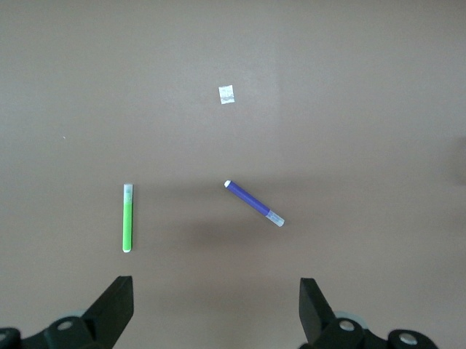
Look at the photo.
If the image is cropped to the columns between its right edge and the purple pen @ (x=230, y=185)'s center, is the green pen @ (x=127, y=187)'s center inside the crop?
Answer:
no
Would taping a card over the left half of the image leave the green pen @ (x=127, y=187) mostly uncovered?
Answer:
no
